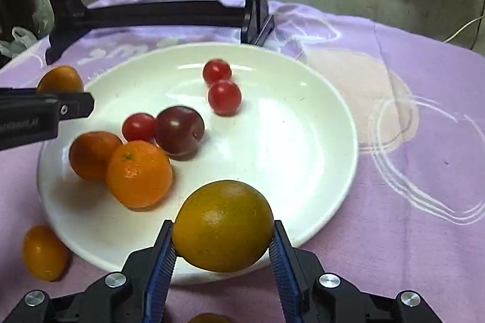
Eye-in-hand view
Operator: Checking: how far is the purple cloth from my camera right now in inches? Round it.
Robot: The depth is 6 in.
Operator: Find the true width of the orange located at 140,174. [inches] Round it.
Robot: Somewhere near 2 in.
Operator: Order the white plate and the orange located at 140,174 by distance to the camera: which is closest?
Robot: The orange, by the look of it.
